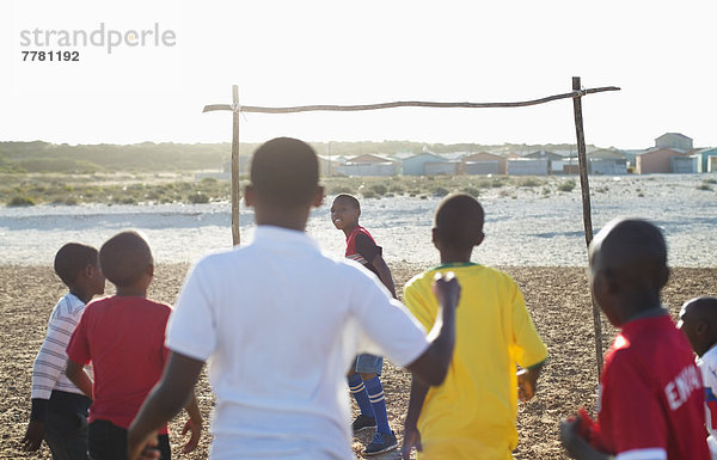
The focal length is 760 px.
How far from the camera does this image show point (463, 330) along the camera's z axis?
125 inches

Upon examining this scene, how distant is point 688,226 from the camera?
2397 centimetres

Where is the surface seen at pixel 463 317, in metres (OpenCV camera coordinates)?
(0.44, 0.37, 3.20)

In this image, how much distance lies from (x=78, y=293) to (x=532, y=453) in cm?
351

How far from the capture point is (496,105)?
635 centimetres

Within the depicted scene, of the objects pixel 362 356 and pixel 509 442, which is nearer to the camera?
pixel 509 442

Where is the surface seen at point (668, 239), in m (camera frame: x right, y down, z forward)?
(8.59, 0.26, 21.05)

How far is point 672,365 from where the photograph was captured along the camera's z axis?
2.10 meters

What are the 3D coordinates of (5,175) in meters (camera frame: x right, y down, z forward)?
(-36.86, -5.74, 79.31)

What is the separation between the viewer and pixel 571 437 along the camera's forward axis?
2.22m

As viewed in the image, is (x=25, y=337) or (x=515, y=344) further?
(x=25, y=337)

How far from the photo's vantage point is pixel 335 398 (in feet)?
7.54

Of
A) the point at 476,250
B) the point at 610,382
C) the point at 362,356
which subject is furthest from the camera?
the point at 476,250

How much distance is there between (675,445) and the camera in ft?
6.97

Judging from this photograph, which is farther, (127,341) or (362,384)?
(362,384)

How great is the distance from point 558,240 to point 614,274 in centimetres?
1995

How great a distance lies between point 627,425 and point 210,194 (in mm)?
46583

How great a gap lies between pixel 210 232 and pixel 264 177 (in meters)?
24.6

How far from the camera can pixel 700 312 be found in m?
3.81

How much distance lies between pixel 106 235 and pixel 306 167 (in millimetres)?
25771

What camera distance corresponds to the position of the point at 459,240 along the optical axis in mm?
3410

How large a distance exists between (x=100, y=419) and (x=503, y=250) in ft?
57.0

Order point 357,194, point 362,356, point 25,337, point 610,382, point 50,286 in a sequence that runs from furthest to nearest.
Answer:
point 357,194, point 50,286, point 25,337, point 362,356, point 610,382
